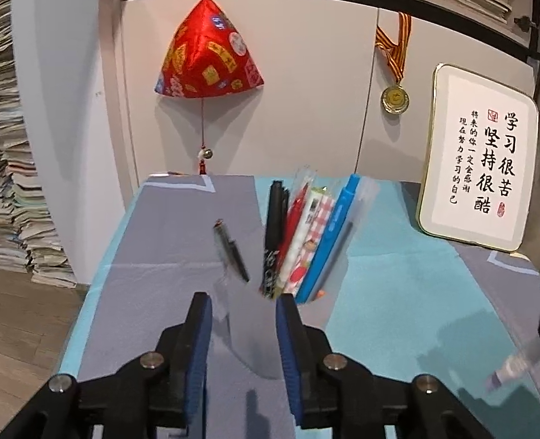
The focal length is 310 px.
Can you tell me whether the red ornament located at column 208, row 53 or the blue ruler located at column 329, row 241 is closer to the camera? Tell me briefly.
The blue ruler, it seems.

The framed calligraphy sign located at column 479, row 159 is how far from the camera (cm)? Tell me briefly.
35.1 cm, roughly.

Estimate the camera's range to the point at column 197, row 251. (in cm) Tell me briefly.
Somewhere near 32.5 cm.

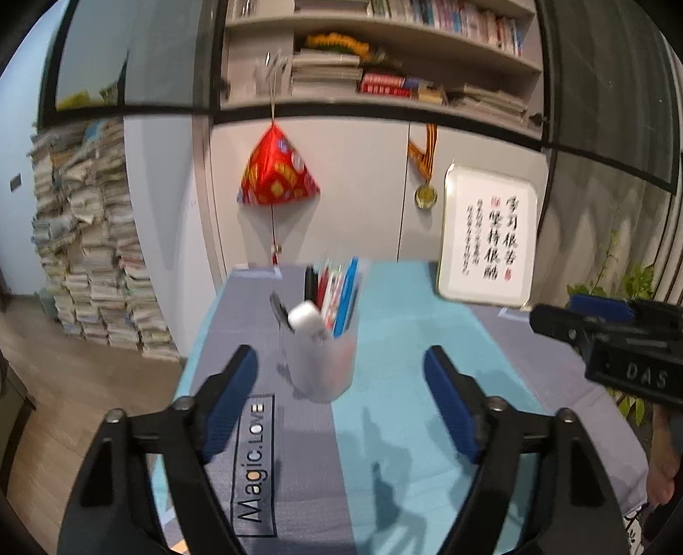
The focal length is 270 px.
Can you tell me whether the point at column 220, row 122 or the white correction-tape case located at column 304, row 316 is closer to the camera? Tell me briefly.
The white correction-tape case located at column 304, row 316, it seems.

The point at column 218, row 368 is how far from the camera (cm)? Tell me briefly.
29.9 cm, roughly.

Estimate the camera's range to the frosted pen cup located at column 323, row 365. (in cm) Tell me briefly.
Somewhere near 24.2 cm.

